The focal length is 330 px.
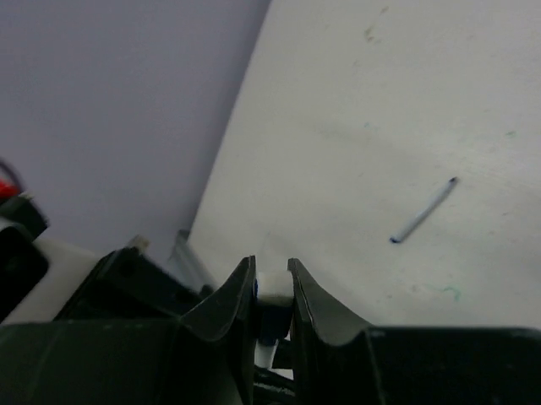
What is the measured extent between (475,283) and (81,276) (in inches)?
11.64

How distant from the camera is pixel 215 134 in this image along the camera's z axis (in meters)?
0.715

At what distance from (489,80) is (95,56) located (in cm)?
57.6

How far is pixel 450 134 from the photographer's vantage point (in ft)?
1.053

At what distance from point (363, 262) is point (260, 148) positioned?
0.289m

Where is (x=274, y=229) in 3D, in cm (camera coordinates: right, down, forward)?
(-0.5, 3.3, 51.0)

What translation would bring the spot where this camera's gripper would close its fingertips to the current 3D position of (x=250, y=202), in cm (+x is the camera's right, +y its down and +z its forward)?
(-4.4, -2.8, 42.4)

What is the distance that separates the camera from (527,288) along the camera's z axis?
25.5 cm

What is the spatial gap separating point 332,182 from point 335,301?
350 mm

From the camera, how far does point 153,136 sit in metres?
0.652

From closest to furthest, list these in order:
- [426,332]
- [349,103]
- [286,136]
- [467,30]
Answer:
[426,332]
[467,30]
[349,103]
[286,136]

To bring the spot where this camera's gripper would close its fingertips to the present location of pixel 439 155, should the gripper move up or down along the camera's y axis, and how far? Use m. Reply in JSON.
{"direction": "up", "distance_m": 0.069}

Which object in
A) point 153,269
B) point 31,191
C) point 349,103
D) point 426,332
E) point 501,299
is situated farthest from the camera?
point 31,191

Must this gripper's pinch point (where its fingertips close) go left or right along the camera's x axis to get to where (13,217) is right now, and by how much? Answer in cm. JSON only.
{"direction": "left", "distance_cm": 11.1}

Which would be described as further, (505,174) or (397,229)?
(397,229)

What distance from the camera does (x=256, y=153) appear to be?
0.583 metres

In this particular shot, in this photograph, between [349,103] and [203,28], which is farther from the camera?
[203,28]

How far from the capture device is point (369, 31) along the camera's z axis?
1.389 feet

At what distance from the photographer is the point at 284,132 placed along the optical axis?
1.737 feet

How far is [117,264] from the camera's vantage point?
0.532 ft

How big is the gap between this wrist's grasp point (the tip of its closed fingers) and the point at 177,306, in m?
0.062

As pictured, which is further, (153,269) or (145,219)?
(145,219)

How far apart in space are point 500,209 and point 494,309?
8.3cm

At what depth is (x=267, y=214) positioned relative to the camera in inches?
20.87

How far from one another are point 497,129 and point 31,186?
2.272 feet

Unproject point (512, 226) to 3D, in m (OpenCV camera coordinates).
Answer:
(0.193, 0.015, 0.269)

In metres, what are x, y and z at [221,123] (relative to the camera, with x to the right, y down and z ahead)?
(-0.121, -0.181, 0.712)
